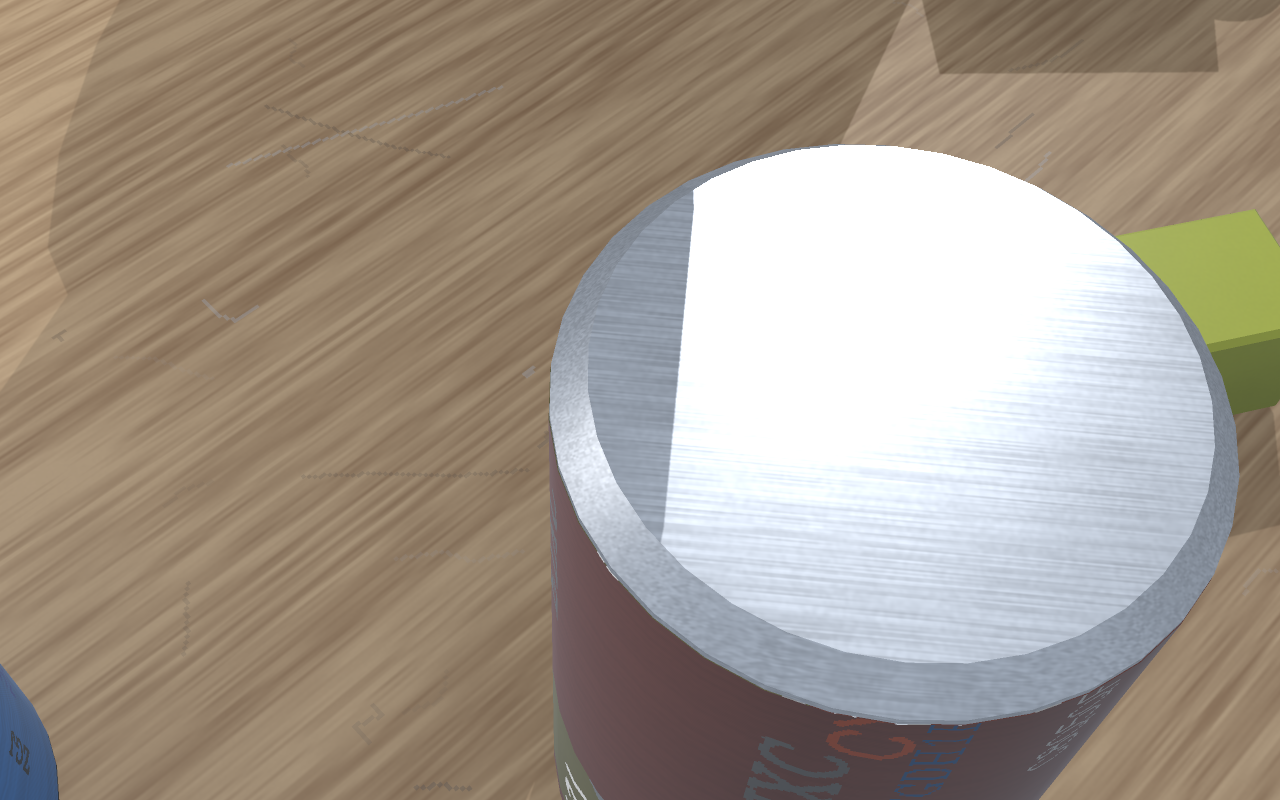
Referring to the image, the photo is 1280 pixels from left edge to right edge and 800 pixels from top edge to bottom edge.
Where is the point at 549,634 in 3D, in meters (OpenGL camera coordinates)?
(-0.016, -0.041, -0.255)

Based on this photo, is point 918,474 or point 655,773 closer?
point 918,474

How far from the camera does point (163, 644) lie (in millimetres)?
251

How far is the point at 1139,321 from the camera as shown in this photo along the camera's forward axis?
15.9 centimetres

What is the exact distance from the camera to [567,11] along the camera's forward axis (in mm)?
345

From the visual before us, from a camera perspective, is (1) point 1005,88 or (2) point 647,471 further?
(1) point 1005,88

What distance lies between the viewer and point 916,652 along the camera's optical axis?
13.6 centimetres

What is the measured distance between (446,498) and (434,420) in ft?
0.057

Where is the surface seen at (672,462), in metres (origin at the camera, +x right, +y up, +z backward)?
(0.003, -0.006, -0.147)

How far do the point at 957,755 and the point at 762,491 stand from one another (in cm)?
3.3

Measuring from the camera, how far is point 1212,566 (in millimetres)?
147

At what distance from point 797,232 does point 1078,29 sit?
0.215 m

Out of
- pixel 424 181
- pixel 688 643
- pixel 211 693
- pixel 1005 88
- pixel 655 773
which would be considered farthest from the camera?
pixel 1005 88

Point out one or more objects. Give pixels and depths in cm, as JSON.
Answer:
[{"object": "can", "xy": [868, 485], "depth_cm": 14.6}]

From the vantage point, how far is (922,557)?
142 millimetres

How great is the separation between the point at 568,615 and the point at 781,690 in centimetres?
4.1

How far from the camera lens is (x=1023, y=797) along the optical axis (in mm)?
170

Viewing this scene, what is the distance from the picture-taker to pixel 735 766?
0.157 meters
